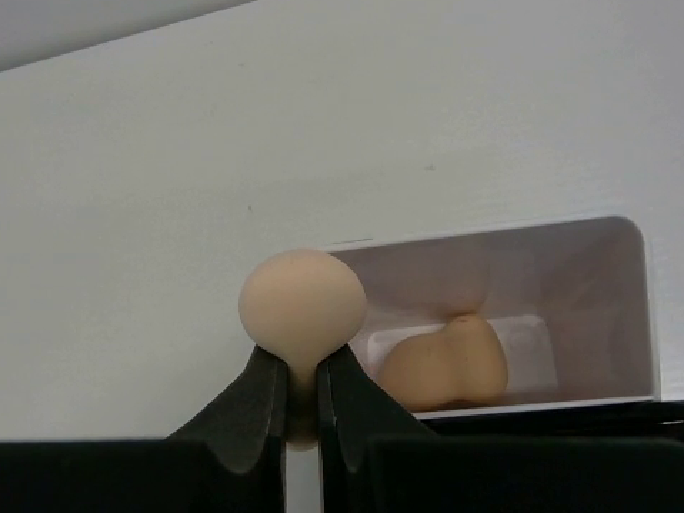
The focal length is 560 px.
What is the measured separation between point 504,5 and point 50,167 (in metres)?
0.294

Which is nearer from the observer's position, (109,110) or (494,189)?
(494,189)

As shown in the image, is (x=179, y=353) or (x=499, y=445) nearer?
(x=499, y=445)

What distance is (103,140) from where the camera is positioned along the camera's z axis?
34.8cm

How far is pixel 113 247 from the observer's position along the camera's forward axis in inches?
12.83

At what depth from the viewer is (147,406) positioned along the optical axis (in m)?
0.295

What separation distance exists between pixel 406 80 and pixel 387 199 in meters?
0.073

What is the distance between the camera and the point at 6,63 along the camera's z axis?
0.379 metres

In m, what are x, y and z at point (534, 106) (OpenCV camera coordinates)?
(0.103, -0.081, 0.306)

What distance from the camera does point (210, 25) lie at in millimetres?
358

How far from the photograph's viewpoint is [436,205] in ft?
0.984

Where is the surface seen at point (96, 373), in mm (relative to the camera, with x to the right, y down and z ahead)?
(-137, 65, 305)

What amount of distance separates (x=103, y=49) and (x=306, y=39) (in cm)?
14.0

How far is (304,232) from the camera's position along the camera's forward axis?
1.012 ft

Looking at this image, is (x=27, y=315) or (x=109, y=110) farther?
(x=109, y=110)

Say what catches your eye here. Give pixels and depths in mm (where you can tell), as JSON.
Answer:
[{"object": "white box", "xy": [630, 296]}, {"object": "peach sponge", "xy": [302, 296], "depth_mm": 123}]

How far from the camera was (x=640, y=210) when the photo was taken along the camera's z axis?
0.926ft

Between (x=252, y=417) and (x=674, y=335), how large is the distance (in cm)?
24.4
